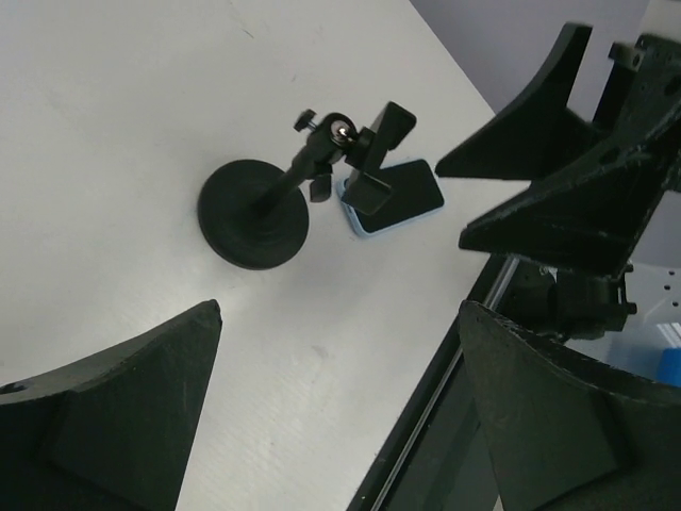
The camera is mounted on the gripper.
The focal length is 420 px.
Operator: How far to go forward till I'm level with the phone at (417, 197)?
A: 0.315 metres B: 0.174 metres C: 0.568 metres
Robot: A: 0.315 metres
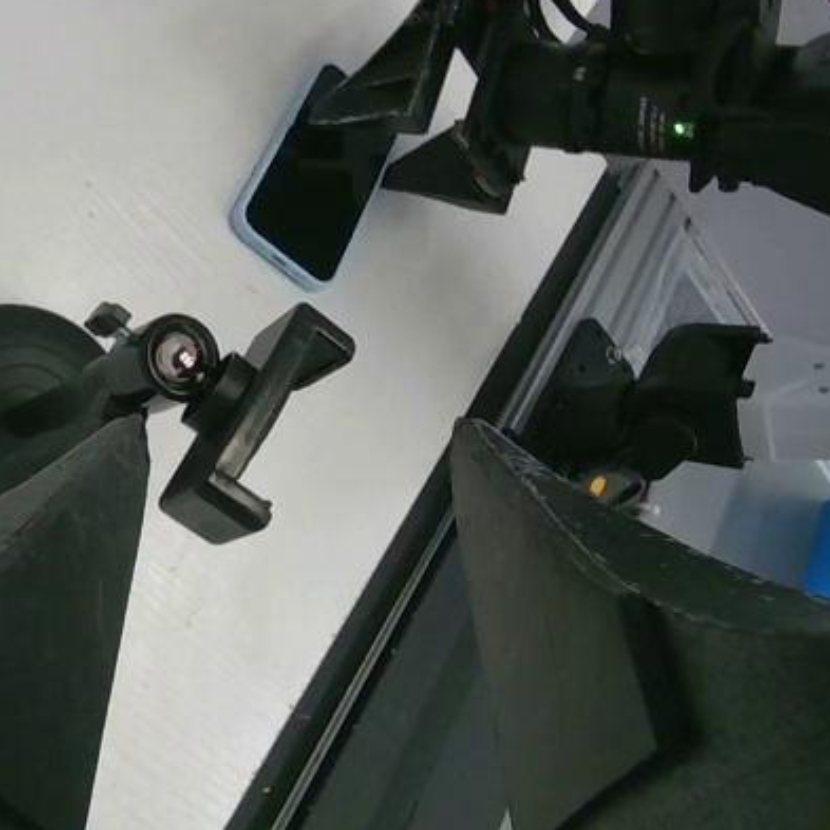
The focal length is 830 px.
Operator: How far to go forward till I'm level with the phone at (298, 210)?
A: 0.295 metres B: 0.668 metres C: 1.005 metres D: 0.444 metres
Robot: A: 0.295 metres
